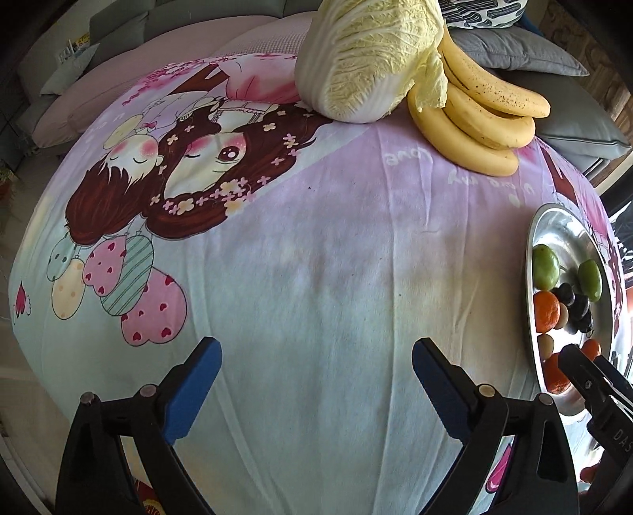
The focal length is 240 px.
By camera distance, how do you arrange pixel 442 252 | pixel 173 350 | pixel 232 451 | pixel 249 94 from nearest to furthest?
pixel 232 451 → pixel 173 350 → pixel 442 252 → pixel 249 94

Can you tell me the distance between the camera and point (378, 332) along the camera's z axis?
0.508 ft

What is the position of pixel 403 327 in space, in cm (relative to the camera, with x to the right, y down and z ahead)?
(6.1, 3.7, 15.7)

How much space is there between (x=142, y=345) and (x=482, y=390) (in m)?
0.210

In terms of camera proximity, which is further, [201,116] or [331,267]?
[201,116]

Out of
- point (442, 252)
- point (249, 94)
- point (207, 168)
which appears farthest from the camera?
point (249, 94)

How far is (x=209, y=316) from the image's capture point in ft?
0.511

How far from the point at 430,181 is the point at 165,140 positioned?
284mm

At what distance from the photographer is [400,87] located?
0.155 meters

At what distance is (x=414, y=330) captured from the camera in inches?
6.13

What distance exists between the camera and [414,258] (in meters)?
0.173

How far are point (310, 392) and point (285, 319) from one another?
5.1cm

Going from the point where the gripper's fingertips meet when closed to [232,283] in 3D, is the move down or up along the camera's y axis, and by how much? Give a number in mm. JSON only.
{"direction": "up", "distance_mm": 27}

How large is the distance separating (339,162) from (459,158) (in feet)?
0.429

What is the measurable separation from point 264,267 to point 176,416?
119 mm

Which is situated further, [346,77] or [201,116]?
[201,116]

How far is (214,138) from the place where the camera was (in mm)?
209

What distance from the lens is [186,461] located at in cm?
11.8

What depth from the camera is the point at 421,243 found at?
177 millimetres

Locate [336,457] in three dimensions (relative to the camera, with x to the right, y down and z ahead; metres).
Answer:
(0.014, 0.122, 0.127)

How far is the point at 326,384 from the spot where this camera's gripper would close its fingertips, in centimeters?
4.0

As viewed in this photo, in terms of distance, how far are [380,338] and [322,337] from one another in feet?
0.128

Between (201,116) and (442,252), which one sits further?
(201,116)

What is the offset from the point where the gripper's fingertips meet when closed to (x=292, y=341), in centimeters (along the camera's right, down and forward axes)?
(-1.4, 1.0, 2.2)

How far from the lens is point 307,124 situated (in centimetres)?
21.6

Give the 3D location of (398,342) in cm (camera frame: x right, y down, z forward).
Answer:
(5.6, 4.8, 15.3)

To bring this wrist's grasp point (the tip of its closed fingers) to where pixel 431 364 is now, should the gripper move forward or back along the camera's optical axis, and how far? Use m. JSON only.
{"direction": "back", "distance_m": 0.039}
